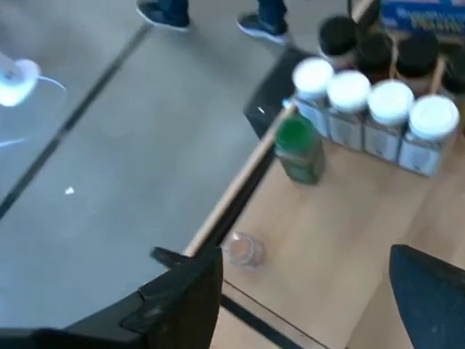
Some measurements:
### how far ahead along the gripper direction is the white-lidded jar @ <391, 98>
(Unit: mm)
The white-lidded jar @ <391, 98> is 283 millimetres ahead.

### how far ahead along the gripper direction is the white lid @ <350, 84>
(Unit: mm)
The white lid @ <350, 84> is 305 millimetres ahead.

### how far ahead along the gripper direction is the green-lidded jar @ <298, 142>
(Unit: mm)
The green-lidded jar @ <298, 142> is 279 millimetres ahead.

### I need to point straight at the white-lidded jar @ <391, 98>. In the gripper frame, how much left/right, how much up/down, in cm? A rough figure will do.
The gripper should go 11 centimetres right and 3 centimetres up.

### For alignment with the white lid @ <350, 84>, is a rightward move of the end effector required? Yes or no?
yes

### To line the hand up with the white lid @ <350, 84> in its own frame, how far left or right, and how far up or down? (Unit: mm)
In the gripper frame, pointing the fingers straight at the white lid @ <350, 84> calls for a shift of 74 millimetres right and 43 millimetres up.

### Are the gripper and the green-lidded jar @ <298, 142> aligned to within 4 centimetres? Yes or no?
yes

